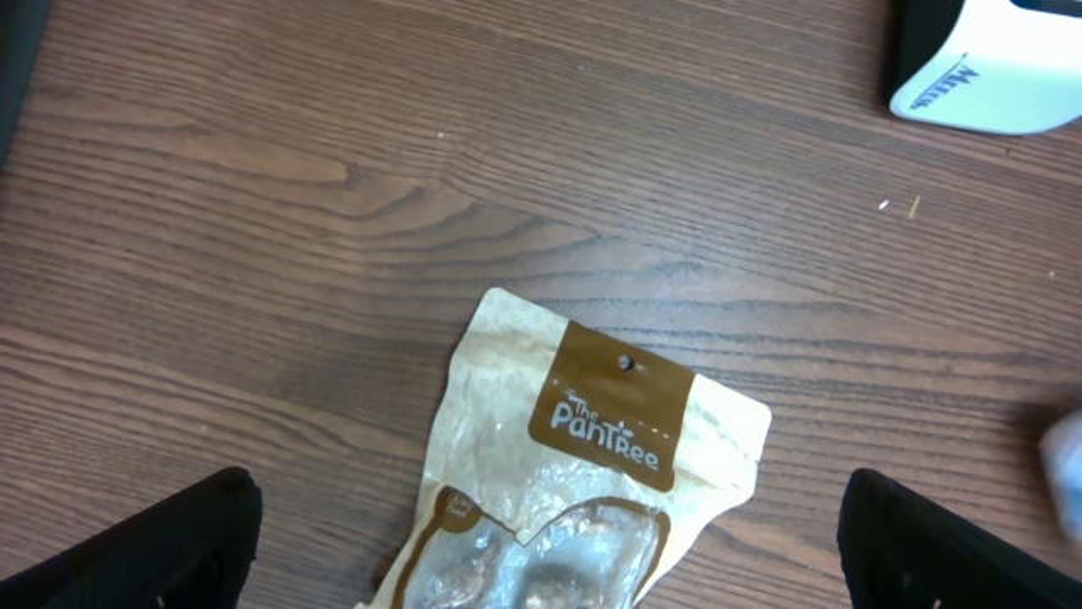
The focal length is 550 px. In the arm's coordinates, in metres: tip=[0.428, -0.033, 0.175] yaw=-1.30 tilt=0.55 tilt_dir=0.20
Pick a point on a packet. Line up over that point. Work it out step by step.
Packet: at (595, 447)
Going straight down, the gripper lands at: (525, 405)
Error right in the image: about 0.035 m
Error up in the image: about -0.019 m
Image right, in the arm's axes = (cos(yaw), sin(yaw)) = (cos(-1.30), sin(-1.30)) = (0.267, -0.964)
Image up, in the arm's axes = (-sin(yaw), cos(yaw)) = (0.964, 0.267)
Move = error right * image right + error up * image up = 0.035 * (0.267, -0.964) + (-0.019) * (0.964, 0.267) = (-0.009, -0.039) m
New position = tip + move = (0.428, -0.033) + (-0.009, -0.039) = (0.419, -0.072) m
Distance to move = sqrt((-0.009)^2 + (-0.039)^2) = 0.040 m
Lined up before moving (within 0.02 m)? 0.040 >= 0.02, so no
